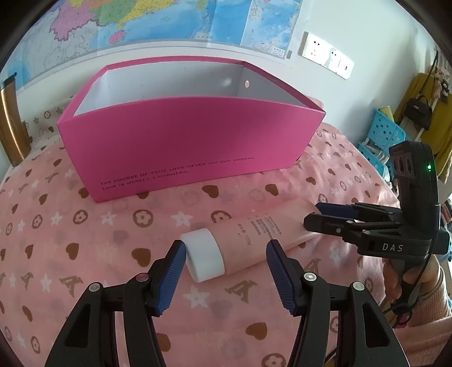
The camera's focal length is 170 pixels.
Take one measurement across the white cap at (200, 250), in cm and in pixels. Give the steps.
True span ≈ 4.0 cm
Endpoints: (194, 230), (210, 279)
Apparent span = √((210 - 194)² + (279 - 230)²) = 52 px
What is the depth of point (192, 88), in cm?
31.2
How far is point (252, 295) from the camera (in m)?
0.13
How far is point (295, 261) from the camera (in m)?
0.09
